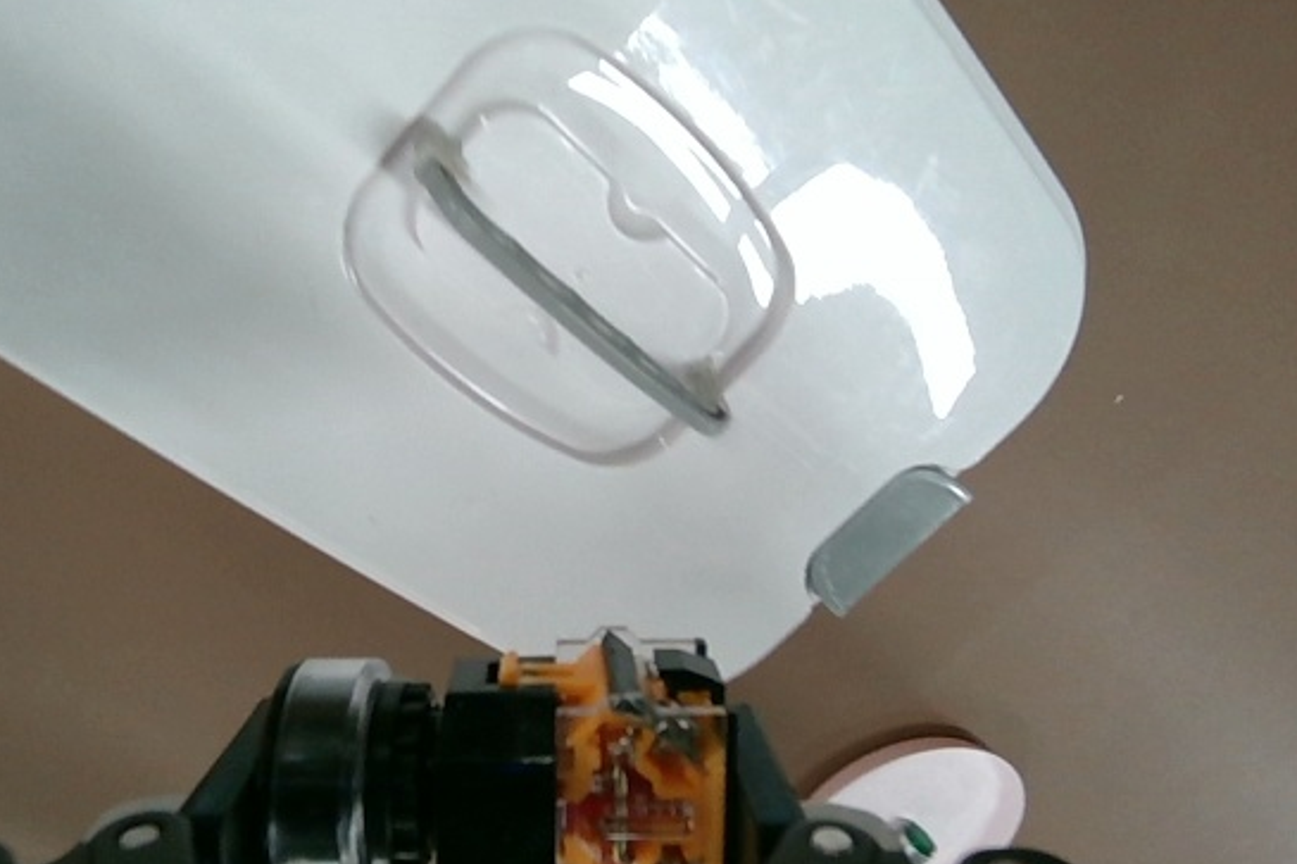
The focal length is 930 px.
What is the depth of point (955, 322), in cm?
29.2
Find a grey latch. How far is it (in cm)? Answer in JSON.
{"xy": [886, 539], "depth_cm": 32.3}
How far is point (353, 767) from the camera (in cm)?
13.0
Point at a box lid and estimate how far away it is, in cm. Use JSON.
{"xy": [272, 246], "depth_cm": 24.2}
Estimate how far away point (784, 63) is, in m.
0.244
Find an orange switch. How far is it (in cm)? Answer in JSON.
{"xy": [524, 805], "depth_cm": 12.9}
